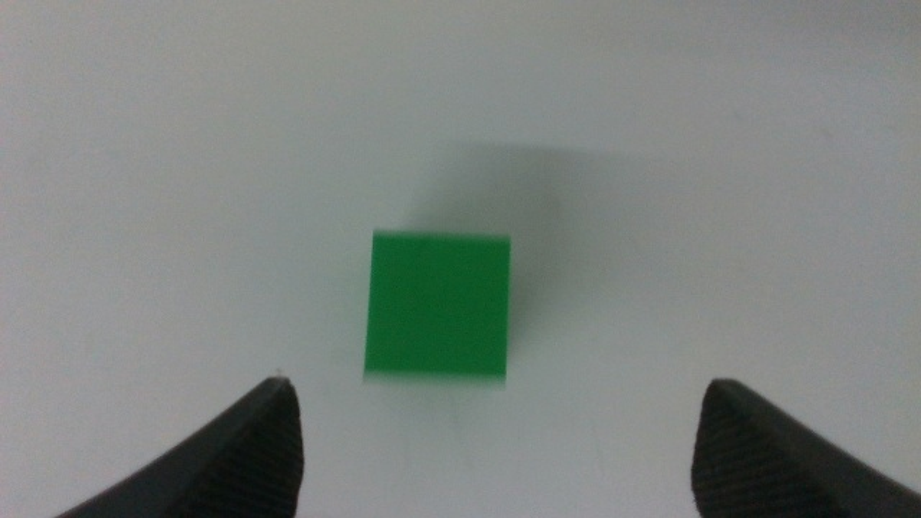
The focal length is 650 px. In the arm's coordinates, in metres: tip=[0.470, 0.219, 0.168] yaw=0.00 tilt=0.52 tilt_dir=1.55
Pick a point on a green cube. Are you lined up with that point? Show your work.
Green cube: at (439, 272)
Spot straight below the gripper: (473, 394)
Gap right in the image ≈ -0.013 m
Gap up in the image ≈ 0.045 m
Image right, in the arm's axes = (cos(yaw), sin(yaw)) = (cos(0.00), sin(0.00)) = (1.000, 0.000)
Image up, in the arm's axes = (-sin(yaw), cos(yaw)) = (0.000, 1.000)
Move = gap right * image right + gap up * image up = -0.013 * (1.000, 0.000) + 0.045 * (0.000, 1.000) = (-0.013, 0.045) m
Goal = tip + move = (0.470, 0.219) + (-0.013, 0.045) = (0.457, 0.264) m
Distance to move = sqrt((-0.013)^2 + 0.045^2) = 0.047 m
Lined up (within 0.02 m)? 0.047 >= 0.02, so no
